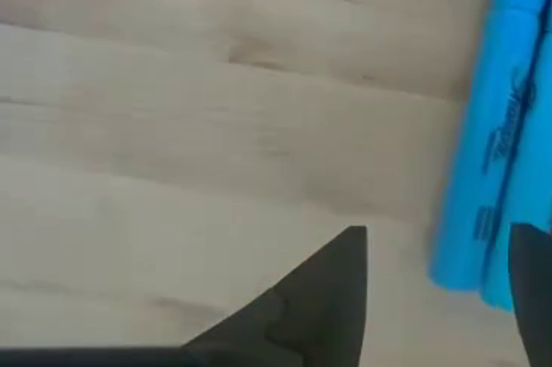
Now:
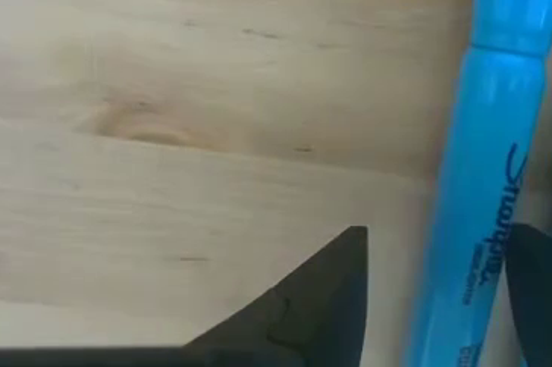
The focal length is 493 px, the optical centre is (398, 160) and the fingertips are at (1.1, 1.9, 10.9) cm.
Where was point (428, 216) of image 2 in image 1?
[459, 118]
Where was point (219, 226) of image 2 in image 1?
[305, 128]
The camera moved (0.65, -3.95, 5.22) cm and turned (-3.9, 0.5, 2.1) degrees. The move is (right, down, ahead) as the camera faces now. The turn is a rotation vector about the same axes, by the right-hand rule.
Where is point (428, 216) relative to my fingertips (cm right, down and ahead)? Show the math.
In image 1: (459, 118)
Lens distortion: small
Without the rotation = (459, 118) rotated by (3.9, -0.5, -2.1) degrees = (453, 82)
Disparity in y = 82 − 216 = -134 px
Pixels from centre = 82 − 160 = -78 px
Depth = (focal length × move down − pixels from centre × move ahead) ÷ disparity = (493 × (-3.95) − (-78) × 5.22) ÷ (-134) = (-1947.35 − (-407.16)) ÷ (-134) = -1540.19 ÷ (-134) = 11.5 cm
Right of the camera = (x − centre x) × depth ÷ focal length = (428 − 398) × 11.5 ÷ 493 = 0.7 cm
Down from the camera = (y − centre y) × depth ÷ focal length = (216 − 160) × 11.5 ÷ 493 = 1.3 cm
From the fingertips = (right, down, depth) − fingertips = (0.7, 1.3, 11.5) − (1.1, 1.9, 10.9) = (-0.4, -0.6, 0.6) cm
Between the fingers? maybe
